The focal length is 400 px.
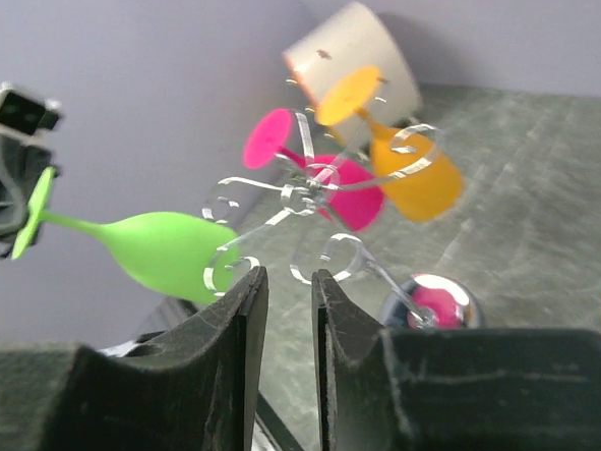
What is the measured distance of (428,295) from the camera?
57.4 cm

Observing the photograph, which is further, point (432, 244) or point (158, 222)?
point (432, 244)

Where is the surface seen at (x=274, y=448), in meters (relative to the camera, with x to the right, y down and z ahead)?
(-0.040, 0.335, 0.598)

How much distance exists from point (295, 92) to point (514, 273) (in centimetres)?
67.0

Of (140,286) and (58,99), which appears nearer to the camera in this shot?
(58,99)

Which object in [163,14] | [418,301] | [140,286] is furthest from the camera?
[140,286]

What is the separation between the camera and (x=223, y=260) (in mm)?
369

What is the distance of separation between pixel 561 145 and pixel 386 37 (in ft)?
1.083

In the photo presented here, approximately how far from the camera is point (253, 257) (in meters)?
0.880

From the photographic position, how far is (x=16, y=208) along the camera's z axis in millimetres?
342

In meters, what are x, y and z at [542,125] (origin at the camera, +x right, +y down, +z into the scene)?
(0.400, -0.165, 0.649)

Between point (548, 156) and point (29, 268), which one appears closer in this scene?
point (548, 156)

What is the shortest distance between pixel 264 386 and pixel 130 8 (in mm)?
723

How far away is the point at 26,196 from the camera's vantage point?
0.348m

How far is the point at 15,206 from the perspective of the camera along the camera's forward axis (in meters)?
0.345

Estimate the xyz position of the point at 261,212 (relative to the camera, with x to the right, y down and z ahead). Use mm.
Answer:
(-92, -32, 960)

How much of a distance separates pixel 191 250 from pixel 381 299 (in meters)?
0.373

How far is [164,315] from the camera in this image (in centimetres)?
94.5

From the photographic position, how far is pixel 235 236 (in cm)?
39.6

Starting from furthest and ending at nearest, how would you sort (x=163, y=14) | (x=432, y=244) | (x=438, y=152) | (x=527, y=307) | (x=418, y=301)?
1. (x=163, y=14)
2. (x=432, y=244)
3. (x=418, y=301)
4. (x=527, y=307)
5. (x=438, y=152)

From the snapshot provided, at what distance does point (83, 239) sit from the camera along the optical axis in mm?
825

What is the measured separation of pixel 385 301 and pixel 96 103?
0.644 m

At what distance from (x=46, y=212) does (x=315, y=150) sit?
72.1 centimetres
